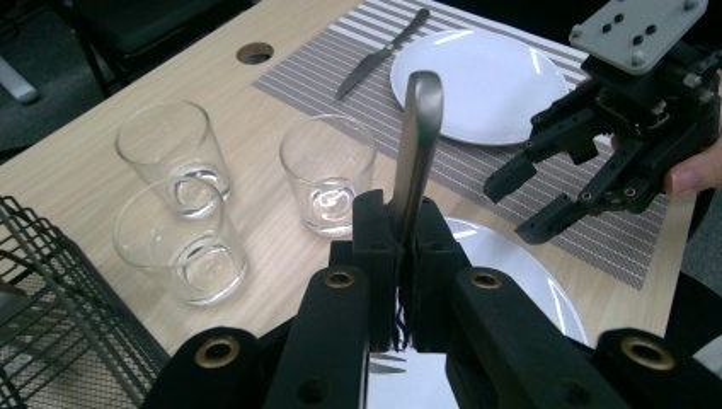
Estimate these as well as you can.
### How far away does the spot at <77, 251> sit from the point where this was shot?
Estimated at 28.7cm.

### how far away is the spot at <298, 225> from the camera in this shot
34.3cm.

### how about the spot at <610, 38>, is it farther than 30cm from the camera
No.

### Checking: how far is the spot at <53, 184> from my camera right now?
Looks like 37.2cm.

